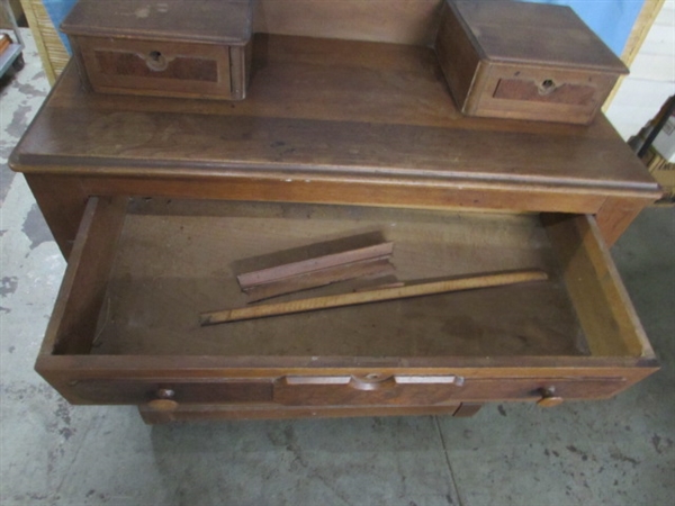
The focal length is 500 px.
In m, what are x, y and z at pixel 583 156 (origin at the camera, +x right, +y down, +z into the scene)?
(0.43, -0.17, 0.88)

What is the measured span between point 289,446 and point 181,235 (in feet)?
1.71

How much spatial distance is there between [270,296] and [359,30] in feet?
1.98

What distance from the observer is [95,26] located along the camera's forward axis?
78cm

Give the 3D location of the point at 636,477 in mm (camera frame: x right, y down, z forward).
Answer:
(683, 513, 1144)

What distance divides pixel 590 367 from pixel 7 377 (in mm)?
1211

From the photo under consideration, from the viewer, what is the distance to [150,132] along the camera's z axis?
0.80 metres

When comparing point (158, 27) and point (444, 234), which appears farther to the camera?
point (444, 234)

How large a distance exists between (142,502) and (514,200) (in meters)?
0.93

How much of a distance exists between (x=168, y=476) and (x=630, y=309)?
0.94m

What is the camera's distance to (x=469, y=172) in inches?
32.4

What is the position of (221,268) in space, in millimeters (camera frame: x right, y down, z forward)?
(-227, 30, 975)

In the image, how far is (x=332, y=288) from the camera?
3.23 feet

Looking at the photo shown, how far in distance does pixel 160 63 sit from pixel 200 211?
1.08 feet

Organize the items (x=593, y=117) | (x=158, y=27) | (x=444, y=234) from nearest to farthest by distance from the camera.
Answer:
(x=158, y=27), (x=593, y=117), (x=444, y=234)

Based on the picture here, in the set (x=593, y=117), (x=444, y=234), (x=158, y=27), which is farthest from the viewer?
(x=444, y=234)

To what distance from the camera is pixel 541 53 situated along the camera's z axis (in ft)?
2.89

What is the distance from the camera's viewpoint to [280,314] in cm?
93

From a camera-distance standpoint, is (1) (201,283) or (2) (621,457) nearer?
(1) (201,283)

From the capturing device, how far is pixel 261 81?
3.05ft

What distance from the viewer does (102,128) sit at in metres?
0.79

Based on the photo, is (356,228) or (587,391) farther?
(356,228)

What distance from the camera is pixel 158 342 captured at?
2.81 feet
